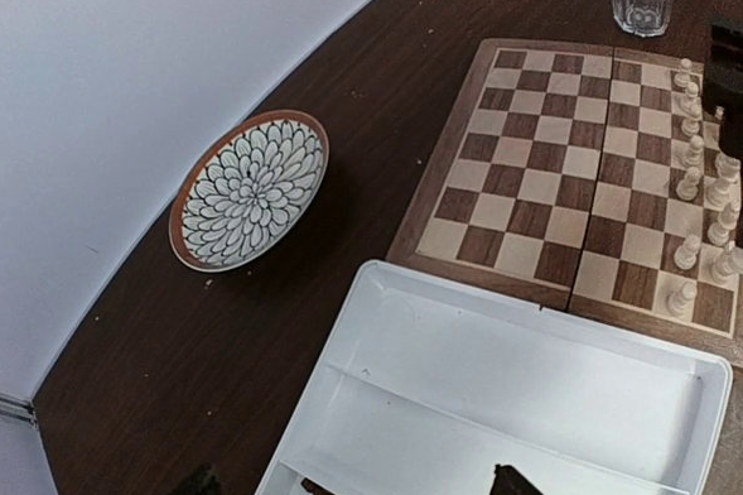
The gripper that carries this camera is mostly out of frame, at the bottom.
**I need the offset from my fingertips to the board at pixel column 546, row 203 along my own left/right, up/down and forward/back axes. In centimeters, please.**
Right by 14.3 centimeters, then up by 1.1 centimeters, then forward by 22.6 centimeters

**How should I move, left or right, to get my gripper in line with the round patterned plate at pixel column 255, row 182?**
Left

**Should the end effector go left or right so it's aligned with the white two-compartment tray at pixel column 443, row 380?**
Right

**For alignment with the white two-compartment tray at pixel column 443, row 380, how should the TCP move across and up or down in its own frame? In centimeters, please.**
Right by 6.2 centimeters, then down by 10.5 centimeters

